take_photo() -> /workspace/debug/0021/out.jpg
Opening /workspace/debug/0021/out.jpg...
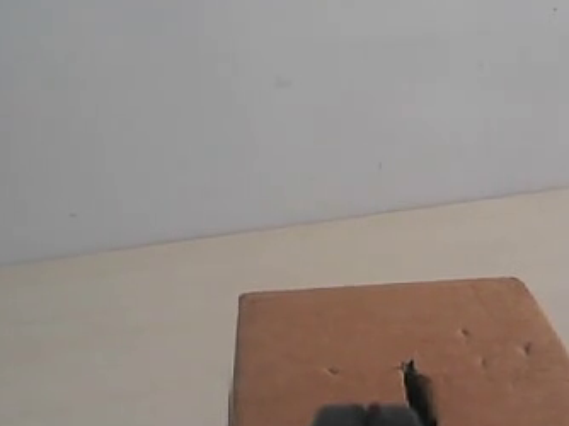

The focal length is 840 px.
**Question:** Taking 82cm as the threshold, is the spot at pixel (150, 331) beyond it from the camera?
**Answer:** No.

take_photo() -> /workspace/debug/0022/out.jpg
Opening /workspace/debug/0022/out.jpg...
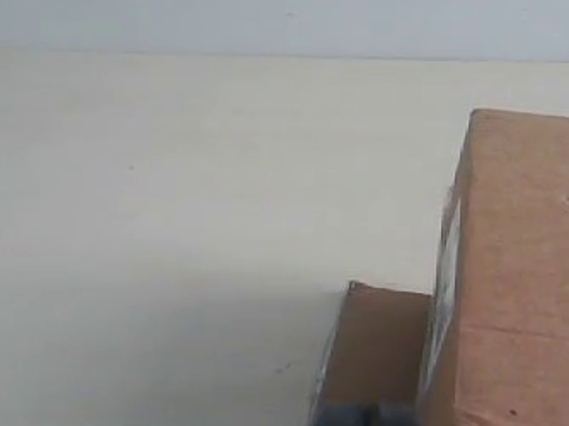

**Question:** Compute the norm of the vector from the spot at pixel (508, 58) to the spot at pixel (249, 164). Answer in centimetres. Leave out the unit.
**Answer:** 25.4

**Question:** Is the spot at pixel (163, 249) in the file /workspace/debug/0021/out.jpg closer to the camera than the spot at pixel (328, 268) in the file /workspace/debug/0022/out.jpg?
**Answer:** No.

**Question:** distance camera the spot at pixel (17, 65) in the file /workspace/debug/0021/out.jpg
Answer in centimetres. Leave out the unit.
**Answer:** 60.9

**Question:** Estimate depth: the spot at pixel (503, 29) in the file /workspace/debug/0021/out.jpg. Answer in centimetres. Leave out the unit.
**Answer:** 67.1

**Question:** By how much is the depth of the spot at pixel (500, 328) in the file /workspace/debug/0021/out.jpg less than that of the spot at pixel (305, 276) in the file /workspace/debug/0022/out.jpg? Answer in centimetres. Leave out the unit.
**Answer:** 8.9

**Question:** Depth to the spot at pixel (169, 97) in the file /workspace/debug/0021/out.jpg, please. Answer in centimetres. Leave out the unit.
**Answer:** 63.9

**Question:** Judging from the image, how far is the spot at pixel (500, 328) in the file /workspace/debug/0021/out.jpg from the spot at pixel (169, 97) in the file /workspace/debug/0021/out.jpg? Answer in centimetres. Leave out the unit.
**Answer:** 37.1

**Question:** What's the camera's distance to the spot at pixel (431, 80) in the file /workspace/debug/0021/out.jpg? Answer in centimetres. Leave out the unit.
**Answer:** 67.6

